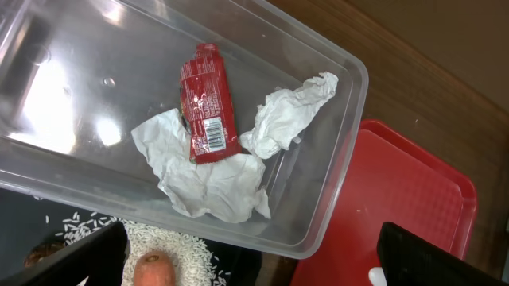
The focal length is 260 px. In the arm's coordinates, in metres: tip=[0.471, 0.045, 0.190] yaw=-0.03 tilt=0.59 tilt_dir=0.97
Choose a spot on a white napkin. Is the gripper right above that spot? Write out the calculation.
White napkin: at (212, 187)
Spot straight below the gripper: (195, 184)
Gap right in the image ≈ 0.017 m
Gap up in the image ≈ -0.005 m
Image right, in the arm's axes = (cos(yaw), sin(yaw)) = (cos(-0.03), sin(-0.03)) = (1.000, -0.030)
Image up, in the arm's axes = (-sin(yaw), cos(yaw)) = (0.030, 1.000)
Move = gap right × image right + gap up × image up = 0.017 × (1.000, -0.030) + (-0.005) × (0.030, 1.000) = (0.017, -0.006) m
New position = tip + move = (0.471, 0.045) + (0.017, -0.006) = (0.488, 0.039) m
Length of the move = √(0.017² + (-0.006)²) = 0.018 m
Lined up (within 0.02 m)? 0.018 < 0.02, so yes
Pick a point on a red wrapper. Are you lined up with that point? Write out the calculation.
Red wrapper: at (205, 99)
Spot straight below the gripper: (195, 184)
Gap right in the image ≈ 0.008 m
Gap up in the image ≈ 0.081 m
Image right, in the arm's axes = (cos(yaw), sin(yaw)) = (cos(-0.03), sin(-0.03)) = (1.000, -0.030)
Image up, in the arm's axes = (-sin(yaw), cos(yaw)) = (0.030, 1.000)
Move = gap right × image right + gap up × image up = 0.008 × (1.000, -0.030) + 0.081 × (0.030, 1.000) = (0.010, 0.081) m
New position = tip + move = (0.471, 0.045) + (0.010, 0.081) = (0.481, 0.126) m
Length of the move = √(0.010² + 0.081²) = 0.082 m
Lined up (within 0.02 m)? 0.082 ≥ 0.02, so no
